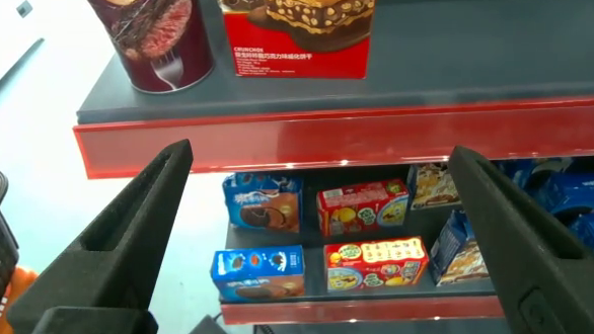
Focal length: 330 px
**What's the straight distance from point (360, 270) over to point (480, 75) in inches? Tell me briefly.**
Straight line: 12.5 inches.

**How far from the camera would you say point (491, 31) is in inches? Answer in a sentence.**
Its depth is about 10.6 inches.

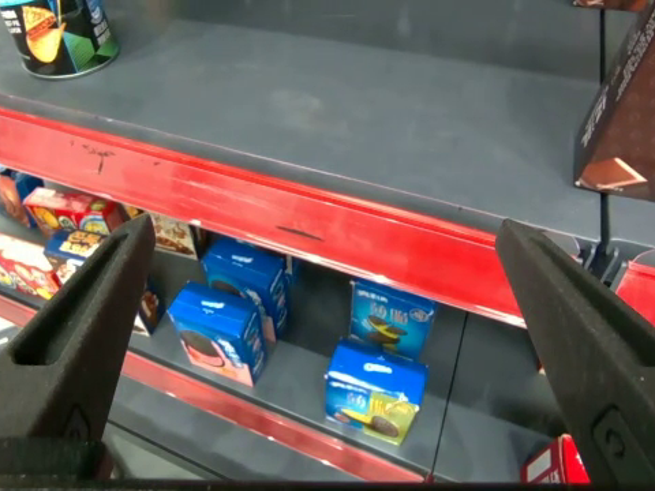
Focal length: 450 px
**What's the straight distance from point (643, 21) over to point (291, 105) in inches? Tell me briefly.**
Straight line: 6.8 inches.

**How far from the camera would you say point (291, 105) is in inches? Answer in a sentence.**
Its depth is about 10.8 inches.

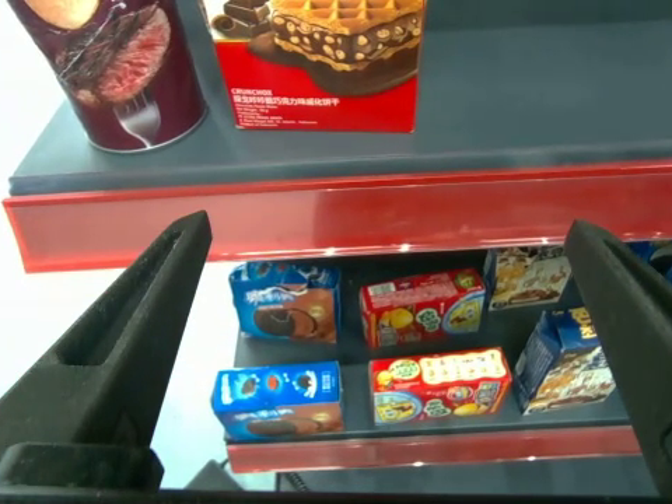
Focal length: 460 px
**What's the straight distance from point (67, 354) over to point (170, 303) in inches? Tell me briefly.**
Straight line: 0.9 inches.

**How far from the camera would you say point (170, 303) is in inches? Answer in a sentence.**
Its depth is about 4.0 inches.

